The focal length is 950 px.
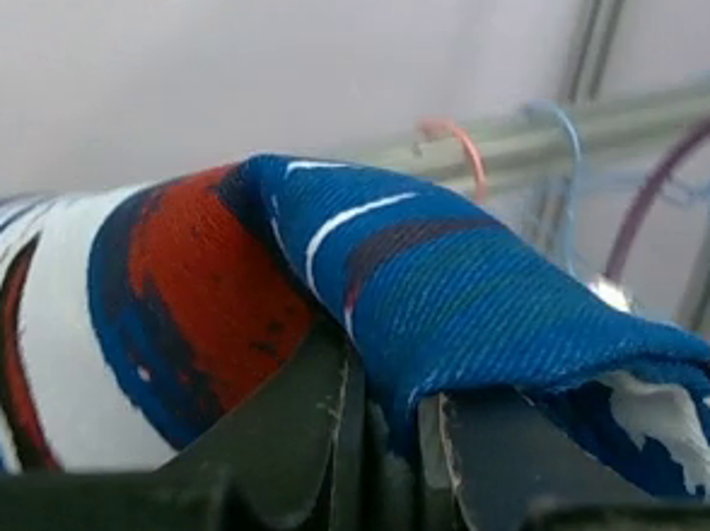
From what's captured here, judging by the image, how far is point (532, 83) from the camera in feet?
3.177

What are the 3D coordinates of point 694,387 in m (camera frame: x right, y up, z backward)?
(0.041, -0.014, -0.112)

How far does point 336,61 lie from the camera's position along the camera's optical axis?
0.786 meters

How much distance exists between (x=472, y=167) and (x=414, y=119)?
431 mm

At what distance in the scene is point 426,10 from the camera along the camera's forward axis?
0.818 metres

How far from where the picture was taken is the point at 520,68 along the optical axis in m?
0.944

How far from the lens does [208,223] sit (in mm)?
147

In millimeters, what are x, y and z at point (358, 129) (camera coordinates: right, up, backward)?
(4, 124, -844)

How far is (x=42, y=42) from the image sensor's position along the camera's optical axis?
2.034 ft

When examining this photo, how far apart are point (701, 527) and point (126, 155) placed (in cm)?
70.4

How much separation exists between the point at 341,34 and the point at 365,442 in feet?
2.340

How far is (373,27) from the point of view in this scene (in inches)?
31.15

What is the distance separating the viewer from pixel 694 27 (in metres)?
0.868

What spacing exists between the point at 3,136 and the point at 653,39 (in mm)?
612

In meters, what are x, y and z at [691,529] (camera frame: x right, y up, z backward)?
(0.012, -0.009, -0.033)

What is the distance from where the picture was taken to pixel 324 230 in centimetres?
11.9

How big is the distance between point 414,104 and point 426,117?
0.95 inches
